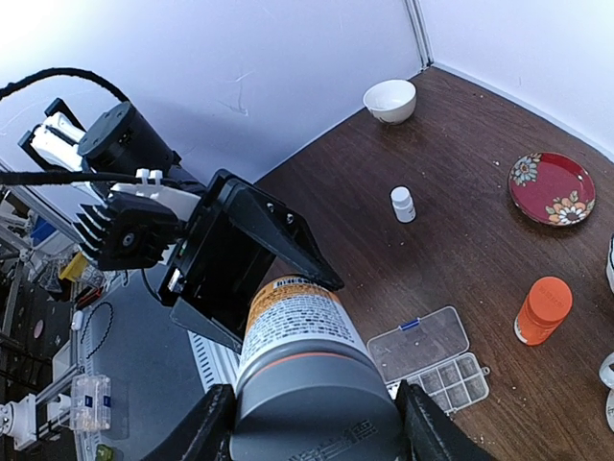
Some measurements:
To push the orange bottle near (549, 302) away from the gripper, which side of it should your hand go on, right or left, as seen from the camera?
Left.
Turning the picture a quarter turn counterclockwise, is the orange bottle near (549, 302) then above or below the small white bottle near (401, 199)?
Above.
If the camera swivels sideways, in which direction, left or right, does the small white bottle near (401, 199) get centred before it is lost?
Right.
